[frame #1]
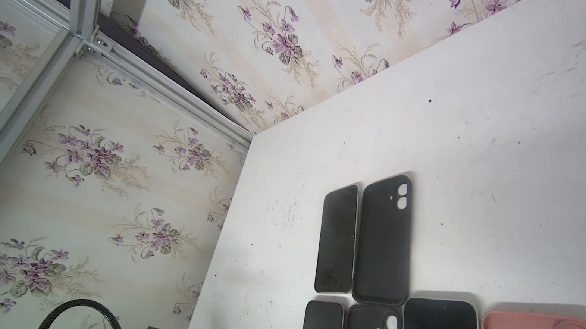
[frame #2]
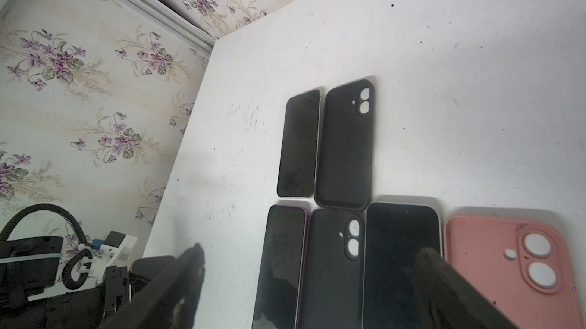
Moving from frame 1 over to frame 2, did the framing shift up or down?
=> down
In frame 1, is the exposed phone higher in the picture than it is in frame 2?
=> no
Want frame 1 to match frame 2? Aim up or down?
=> down
